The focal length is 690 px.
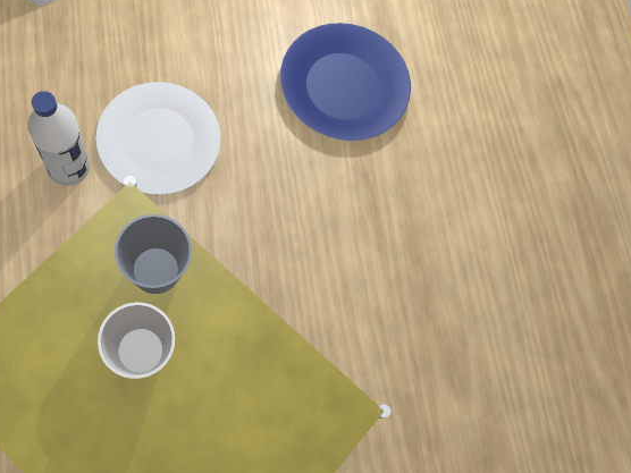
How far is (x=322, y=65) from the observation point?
117.1 centimetres

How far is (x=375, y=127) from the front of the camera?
3.734 feet

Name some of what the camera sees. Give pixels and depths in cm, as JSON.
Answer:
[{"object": "cup", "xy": [136, 340], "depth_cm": 77.1}, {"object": "plate", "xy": [158, 137], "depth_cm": 107.6}]

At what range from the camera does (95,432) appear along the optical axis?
0.74m

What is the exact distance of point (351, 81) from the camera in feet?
3.84

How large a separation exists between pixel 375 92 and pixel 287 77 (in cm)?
15.1

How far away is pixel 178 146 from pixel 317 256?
0.28 m

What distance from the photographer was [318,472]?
76.9cm

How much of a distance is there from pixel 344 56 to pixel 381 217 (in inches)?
11.49

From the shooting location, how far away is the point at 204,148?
1078 millimetres

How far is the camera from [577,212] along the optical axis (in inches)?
46.33

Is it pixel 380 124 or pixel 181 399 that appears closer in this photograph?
pixel 181 399

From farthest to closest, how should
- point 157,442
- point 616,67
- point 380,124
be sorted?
1. point 616,67
2. point 380,124
3. point 157,442

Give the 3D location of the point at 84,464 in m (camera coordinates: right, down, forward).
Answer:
(-0.250, 0.247, 0.724)

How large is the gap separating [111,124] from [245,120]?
21.4 cm

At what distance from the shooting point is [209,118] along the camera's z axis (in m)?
1.09

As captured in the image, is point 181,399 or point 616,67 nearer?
point 181,399

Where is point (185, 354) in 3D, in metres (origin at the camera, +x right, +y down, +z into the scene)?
(-0.149, 0.136, 0.780)
